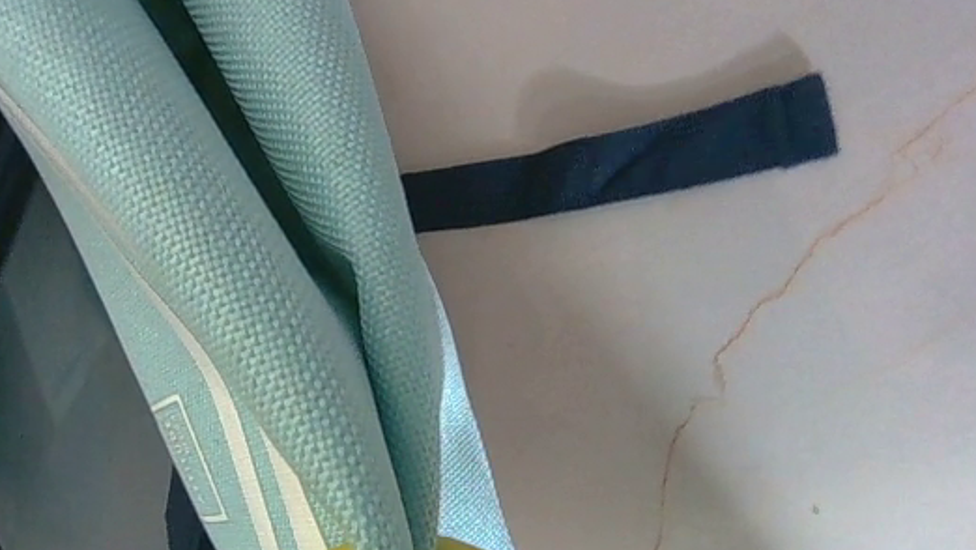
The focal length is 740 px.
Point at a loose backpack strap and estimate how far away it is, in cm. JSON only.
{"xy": [629, 156], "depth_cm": 23.6}
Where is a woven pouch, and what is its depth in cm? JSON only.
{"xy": [238, 238], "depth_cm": 7.4}
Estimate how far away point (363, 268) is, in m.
0.084
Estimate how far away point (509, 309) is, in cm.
26.3
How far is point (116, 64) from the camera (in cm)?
7.4
